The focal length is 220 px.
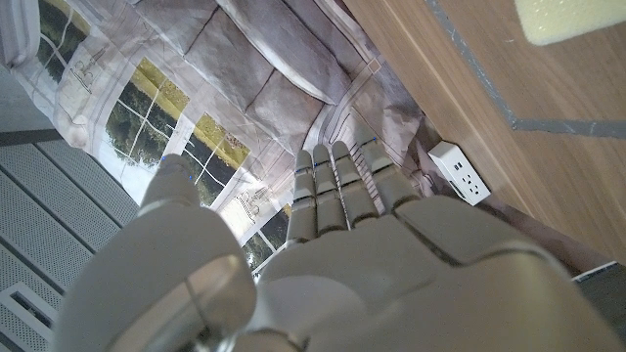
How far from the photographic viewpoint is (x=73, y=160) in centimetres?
129.4

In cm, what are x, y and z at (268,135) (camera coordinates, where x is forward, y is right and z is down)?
(62.0, -11.3, -12.1)

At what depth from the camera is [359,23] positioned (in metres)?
0.502

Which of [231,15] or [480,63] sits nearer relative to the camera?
[480,63]

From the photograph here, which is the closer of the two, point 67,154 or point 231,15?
point 231,15

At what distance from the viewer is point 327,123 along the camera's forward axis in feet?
1.932

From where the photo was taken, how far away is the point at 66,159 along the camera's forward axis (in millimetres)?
1275

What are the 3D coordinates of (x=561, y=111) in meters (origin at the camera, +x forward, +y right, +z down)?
(0.206, 0.240, -0.061)

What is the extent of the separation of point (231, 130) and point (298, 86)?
212 millimetres

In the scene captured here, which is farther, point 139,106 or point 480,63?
point 139,106

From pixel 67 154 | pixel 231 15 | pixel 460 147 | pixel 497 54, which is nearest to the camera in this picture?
pixel 497 54

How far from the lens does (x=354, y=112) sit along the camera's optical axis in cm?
56.6

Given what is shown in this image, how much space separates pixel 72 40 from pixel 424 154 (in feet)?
3.245

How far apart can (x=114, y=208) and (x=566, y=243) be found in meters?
1.937

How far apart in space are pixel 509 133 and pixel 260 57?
1.795 ft

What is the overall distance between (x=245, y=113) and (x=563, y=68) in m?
0.571

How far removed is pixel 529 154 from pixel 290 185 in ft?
1.677

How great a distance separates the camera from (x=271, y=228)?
2.190 feet

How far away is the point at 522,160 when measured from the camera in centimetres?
31.1

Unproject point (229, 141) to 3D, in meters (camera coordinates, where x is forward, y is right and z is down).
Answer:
(0.585, -0.212, -0.099)

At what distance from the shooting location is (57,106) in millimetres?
617

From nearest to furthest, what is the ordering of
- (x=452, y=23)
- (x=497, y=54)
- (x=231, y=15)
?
(x=497, y=54), (x=452, y=23), (x=231, y=15)

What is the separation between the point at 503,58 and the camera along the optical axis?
223 millimetres
